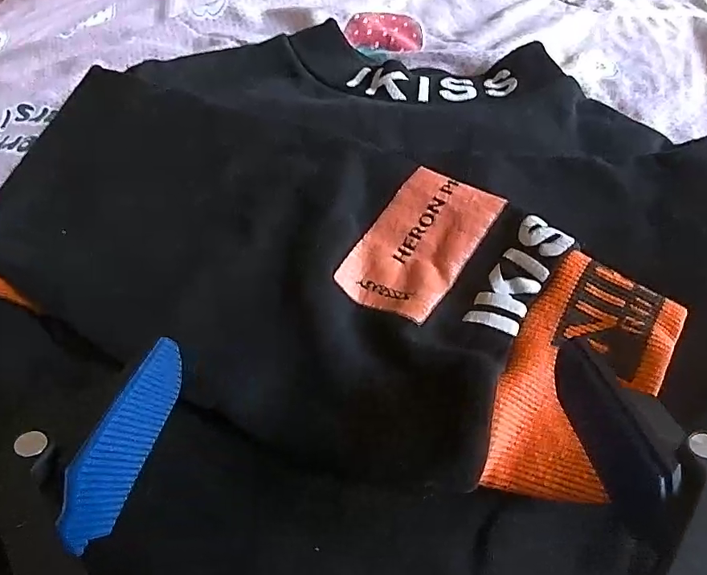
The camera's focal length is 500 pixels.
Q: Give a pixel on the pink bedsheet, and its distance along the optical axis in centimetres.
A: (533, 2), 31.9 cm
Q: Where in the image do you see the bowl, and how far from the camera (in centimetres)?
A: I'd need a view that shows the bowl, and this one doesn't.
